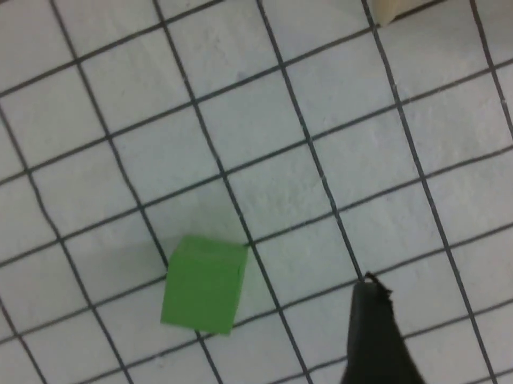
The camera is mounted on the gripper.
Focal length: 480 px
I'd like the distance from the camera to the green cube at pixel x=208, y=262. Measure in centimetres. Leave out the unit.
23
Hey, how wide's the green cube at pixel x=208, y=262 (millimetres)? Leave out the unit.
36
